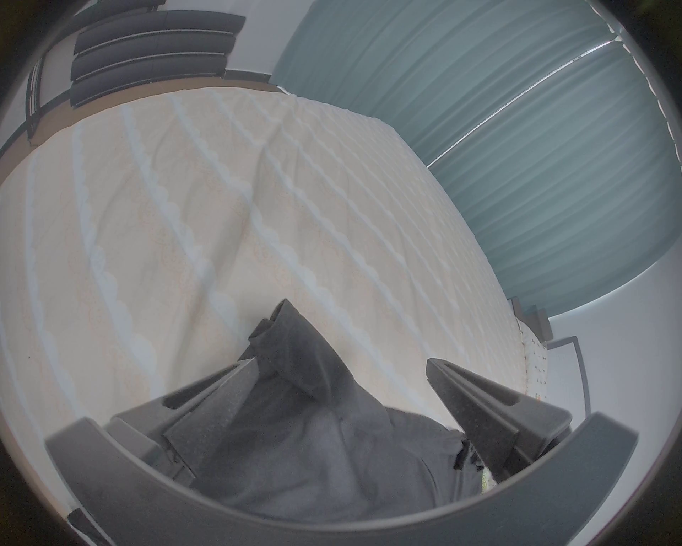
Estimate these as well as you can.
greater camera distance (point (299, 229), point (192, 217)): Point (299, 229)
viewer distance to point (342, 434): 123 mm
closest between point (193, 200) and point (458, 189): Point (193, 200)
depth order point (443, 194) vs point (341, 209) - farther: Point (443, 194)
